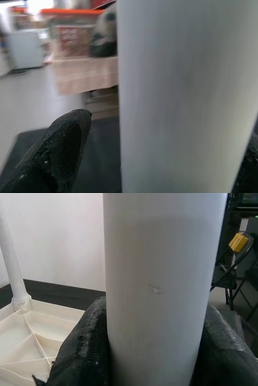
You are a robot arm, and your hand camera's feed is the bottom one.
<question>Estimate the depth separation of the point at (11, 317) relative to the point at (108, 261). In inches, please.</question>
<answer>17.5</answer>
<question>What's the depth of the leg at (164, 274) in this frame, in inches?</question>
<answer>2.1</answer>
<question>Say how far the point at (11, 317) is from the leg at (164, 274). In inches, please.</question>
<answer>21.3</answer>
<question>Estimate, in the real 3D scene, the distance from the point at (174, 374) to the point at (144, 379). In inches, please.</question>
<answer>0.3</answer>
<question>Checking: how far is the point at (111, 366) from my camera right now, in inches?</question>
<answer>2.7</answer>
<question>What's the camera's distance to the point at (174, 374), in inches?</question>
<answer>2.5</answer>
